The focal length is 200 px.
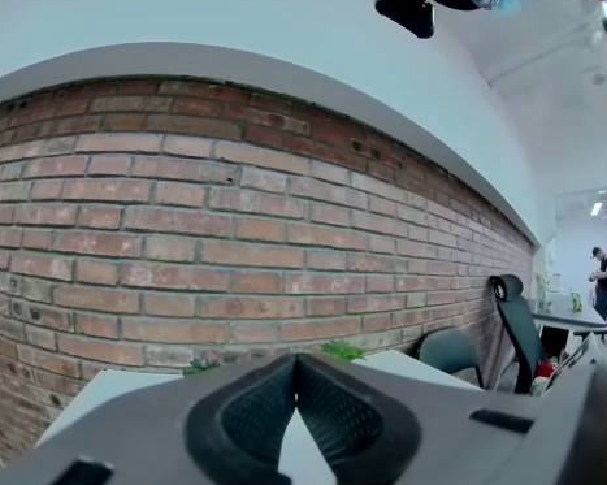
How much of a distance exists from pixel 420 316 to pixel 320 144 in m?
0.65

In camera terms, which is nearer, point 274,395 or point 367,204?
point 274,395

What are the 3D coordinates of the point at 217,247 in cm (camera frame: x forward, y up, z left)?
(38.6, -0.9, 17.9)

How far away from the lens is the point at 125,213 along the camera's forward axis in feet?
1.04

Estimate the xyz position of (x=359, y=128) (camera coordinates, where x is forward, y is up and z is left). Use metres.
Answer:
(0.567, 0.360, -0.176)

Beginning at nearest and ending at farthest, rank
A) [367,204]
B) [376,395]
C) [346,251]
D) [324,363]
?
1. [376,395]
2. [324,363]
3. [346,251]
4. [367,204]

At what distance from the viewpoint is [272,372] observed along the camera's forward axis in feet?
0.25

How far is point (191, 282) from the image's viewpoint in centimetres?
35.8

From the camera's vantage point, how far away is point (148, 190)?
13.35 inches

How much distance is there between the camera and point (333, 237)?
0.49 metres

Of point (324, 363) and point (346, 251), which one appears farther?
point (346, 251)

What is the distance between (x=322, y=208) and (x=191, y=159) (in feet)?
1.07

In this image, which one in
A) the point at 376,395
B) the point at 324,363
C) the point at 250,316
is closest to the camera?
the point at 376,395

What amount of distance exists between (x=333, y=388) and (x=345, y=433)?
1.9cm

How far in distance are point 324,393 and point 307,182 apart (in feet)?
1.52

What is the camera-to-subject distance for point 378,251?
0.55 m

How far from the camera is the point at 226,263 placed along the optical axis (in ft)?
1.28

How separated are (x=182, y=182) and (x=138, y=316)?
11.66 inches

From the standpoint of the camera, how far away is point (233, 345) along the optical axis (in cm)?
37.6

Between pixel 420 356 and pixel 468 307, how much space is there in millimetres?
505

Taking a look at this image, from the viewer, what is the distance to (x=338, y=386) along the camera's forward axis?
64 mm

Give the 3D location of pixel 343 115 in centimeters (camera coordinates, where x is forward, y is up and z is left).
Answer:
(53.2, 38.0, -12.1)

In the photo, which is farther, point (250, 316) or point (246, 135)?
point (246, 135)
